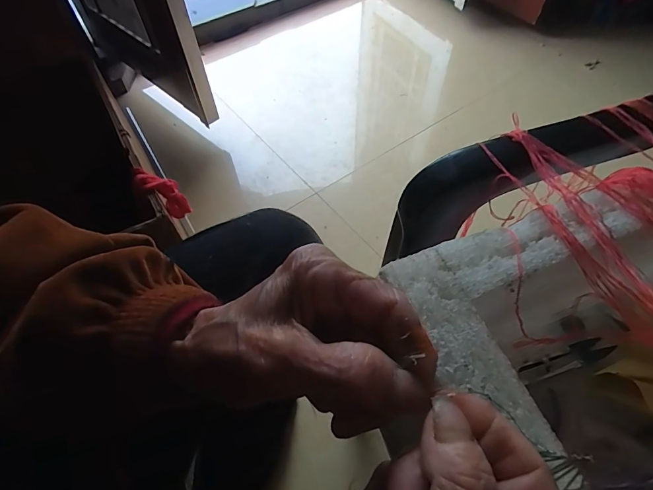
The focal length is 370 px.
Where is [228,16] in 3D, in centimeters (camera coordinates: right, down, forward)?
(-35.4, -82.9, 134.2)

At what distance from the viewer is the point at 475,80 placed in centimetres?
139.3

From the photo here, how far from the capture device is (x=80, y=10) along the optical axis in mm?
1050

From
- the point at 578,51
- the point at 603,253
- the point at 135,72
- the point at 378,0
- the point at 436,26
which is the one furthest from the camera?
the point at 378,0

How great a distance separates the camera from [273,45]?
1442 millimetres

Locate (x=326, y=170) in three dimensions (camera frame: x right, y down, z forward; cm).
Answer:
(0.0, -19.8, 97.8)

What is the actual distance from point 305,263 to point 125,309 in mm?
93

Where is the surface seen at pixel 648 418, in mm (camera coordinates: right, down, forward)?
(245, 132, 281)

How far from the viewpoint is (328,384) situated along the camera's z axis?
13.1cm

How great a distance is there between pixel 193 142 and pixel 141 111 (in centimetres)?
27.3

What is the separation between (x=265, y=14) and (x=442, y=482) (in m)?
1.61

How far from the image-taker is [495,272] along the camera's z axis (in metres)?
0.20

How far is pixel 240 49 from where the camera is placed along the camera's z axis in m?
1.40

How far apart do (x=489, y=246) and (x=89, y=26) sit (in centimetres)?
134.0

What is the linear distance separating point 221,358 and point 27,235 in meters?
0.14

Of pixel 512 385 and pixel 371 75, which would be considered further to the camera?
pixel 371 75

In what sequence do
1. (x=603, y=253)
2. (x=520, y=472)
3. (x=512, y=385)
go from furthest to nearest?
(x=603, y=253) → (x=512, y=385) → (x=520, y=472)

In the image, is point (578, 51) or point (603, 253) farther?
point (578, 51)

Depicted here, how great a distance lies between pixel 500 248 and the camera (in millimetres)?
211

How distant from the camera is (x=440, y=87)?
148.4 cm

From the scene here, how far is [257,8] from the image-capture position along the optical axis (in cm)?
137.2

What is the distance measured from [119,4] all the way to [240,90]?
1.883 ft

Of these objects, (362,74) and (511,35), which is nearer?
(511,35)
